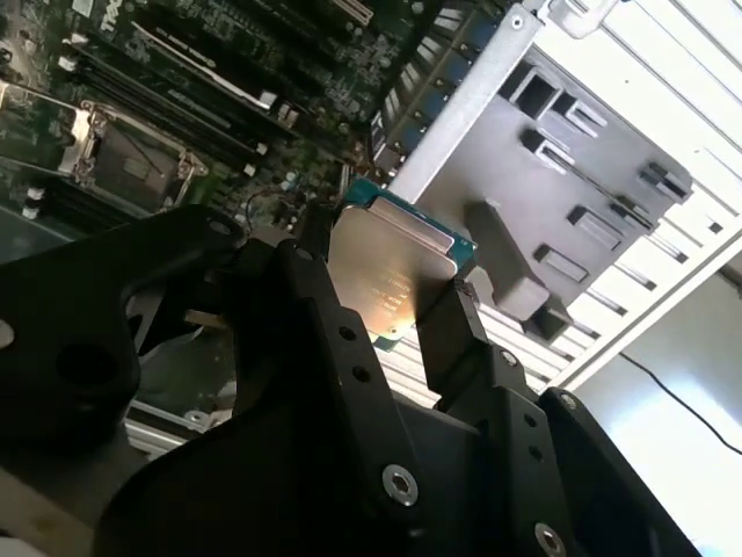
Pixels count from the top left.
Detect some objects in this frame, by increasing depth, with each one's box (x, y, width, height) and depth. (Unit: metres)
1. black RAM slot: [134, 5, 154, 105]; 0.337 m
2. green motherboard: [0, 0, 499, 230]; 0.357 m
3. black RAM slot: [83, 68, 178, 94]; 0.360 m
4. black RAM slot: [43, 179, 94, 55]; 0.396 m

